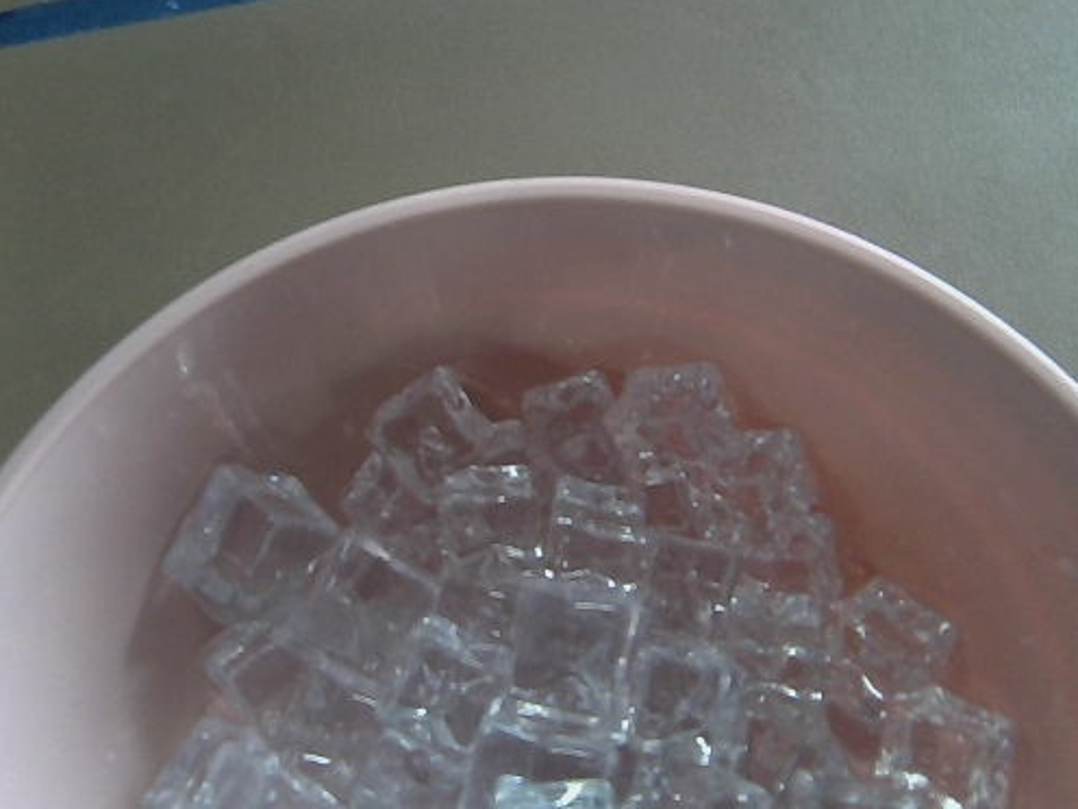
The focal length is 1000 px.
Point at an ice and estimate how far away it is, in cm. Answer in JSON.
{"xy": [244, 551], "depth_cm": 20.1}
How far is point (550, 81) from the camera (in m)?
0.258
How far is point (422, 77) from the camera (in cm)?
25.9
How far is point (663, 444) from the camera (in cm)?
20.6
